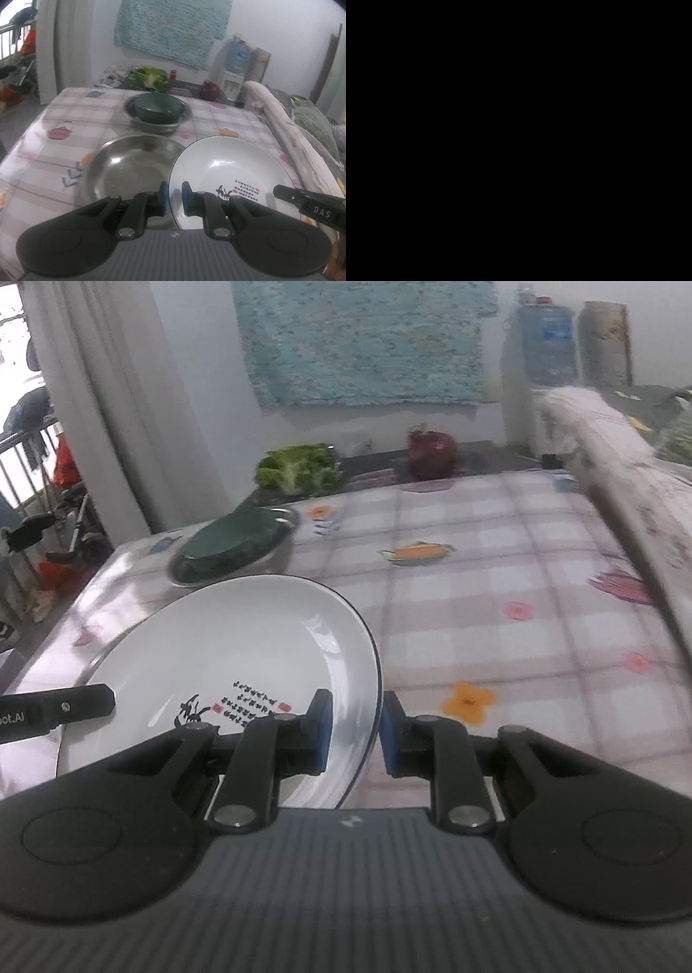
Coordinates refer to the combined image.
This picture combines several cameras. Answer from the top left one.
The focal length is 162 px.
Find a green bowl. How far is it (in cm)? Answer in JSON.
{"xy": [157, 108], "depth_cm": 36.3}
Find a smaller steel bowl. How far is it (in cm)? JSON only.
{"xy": [151, 125], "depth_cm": 33.5}
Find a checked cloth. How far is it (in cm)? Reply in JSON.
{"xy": [54, 138], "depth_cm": 31.0}
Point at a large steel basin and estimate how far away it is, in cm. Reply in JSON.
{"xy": [128, 166], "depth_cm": 29.0}
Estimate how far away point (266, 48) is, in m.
1.580
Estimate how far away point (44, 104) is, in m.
1.236
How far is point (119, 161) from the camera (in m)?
0.290
